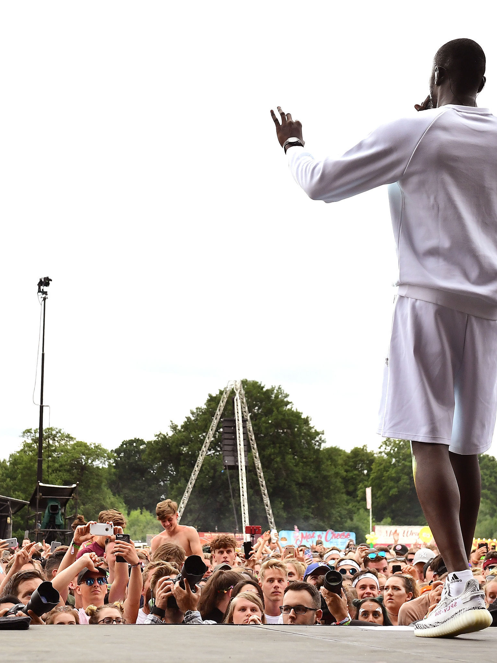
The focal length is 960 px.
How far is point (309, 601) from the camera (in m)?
4.992
